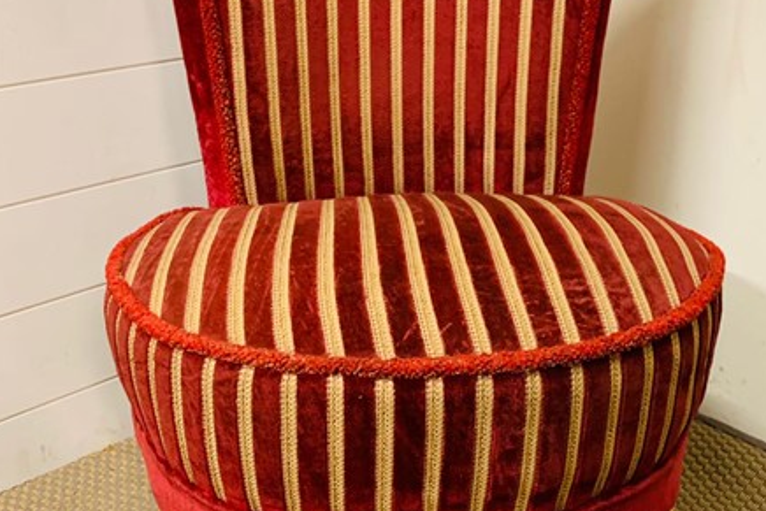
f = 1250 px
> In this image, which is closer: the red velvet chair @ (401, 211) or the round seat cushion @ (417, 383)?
The round seat cushion.
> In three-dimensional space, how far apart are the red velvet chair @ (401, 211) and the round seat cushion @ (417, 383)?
About 8.3 in.
